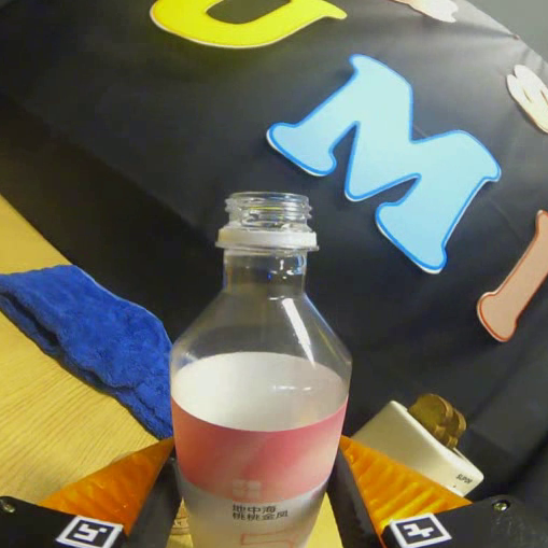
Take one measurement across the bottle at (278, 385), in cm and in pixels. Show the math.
Actual size ≈ 5.2 cm
Opposite edges: (170, 385), (348, 385)
Size in the image = 348 - 170 = 178 px
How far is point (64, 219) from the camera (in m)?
0.507
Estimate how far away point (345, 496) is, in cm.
8.8
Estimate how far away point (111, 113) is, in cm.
46.4
